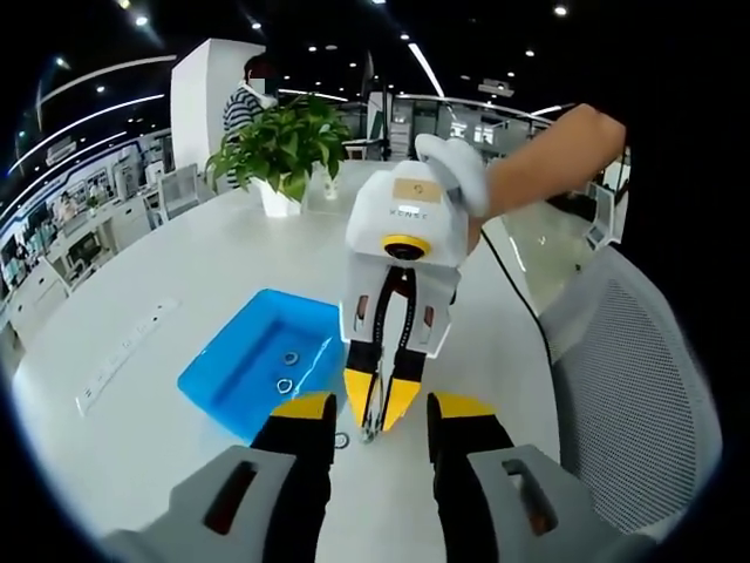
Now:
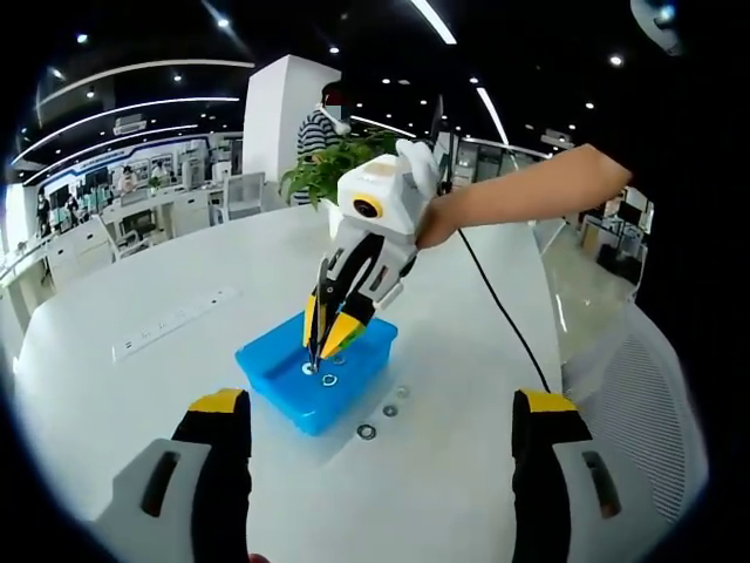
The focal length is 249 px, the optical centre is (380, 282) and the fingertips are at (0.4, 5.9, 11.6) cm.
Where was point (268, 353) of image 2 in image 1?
[214, 370]
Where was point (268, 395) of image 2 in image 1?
[219, 419]
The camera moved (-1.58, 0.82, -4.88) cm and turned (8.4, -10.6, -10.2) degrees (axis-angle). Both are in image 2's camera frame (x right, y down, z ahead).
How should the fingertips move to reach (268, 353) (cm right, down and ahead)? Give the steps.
Same point in image 1: (214, 370)
Lens distortion: too large to triangulate
Depth ≈ 27.4 cm
Right of the camera ≈ -13.7 cm
Down from the camera ≈ 8.7 cm
From the fingertips = (right, down, depth) - fingertips = (-13.7, 8.7, 27.4) - (0.4, 5.9, 11.6) = (-14.1, 2.8, 15.8) cm
Would closing now pinch that exact spot? no
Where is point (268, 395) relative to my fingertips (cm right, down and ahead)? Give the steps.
Same point in image 1: (219, 419)
Lens distortion: too large to triangulate
Depth ≈ 21.4 cm
Right of the camera ≈ -11.3 cm
Down from the camera ≈ 11.4 cm
From the fingertips = (right, down, depth) - fingertips = (-11.3, 11.4, 21.4) - (0.4, 5.9, 11.6) = (-11.7, 5.5, 9.8) cm
Would closing now pinch that exact spot? no
